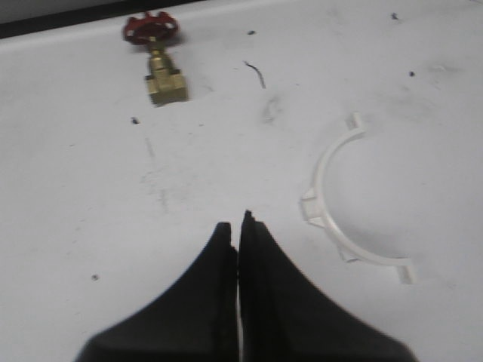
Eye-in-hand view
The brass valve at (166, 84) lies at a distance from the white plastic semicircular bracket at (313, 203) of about 16.6 cm.
